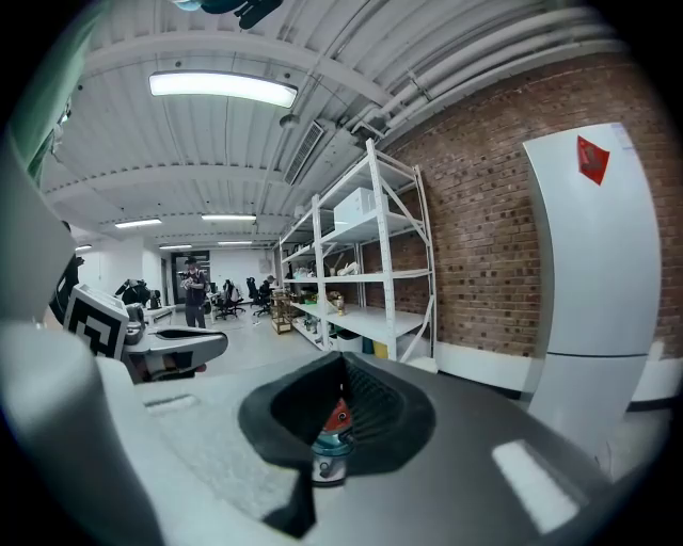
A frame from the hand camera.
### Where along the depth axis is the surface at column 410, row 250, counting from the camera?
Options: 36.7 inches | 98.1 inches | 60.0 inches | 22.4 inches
60.0 inches

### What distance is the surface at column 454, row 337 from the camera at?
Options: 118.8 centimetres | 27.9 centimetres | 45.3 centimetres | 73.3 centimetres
118.8 centimetres

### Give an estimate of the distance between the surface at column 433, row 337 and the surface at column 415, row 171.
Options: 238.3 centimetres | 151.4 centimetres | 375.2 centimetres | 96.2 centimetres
151.4 centimetres

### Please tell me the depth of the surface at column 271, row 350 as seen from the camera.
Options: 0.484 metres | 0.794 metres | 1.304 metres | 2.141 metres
2.141 metres

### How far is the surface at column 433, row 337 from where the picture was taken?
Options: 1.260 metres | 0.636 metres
1.260 metres

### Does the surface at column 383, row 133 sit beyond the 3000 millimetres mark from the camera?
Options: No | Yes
No

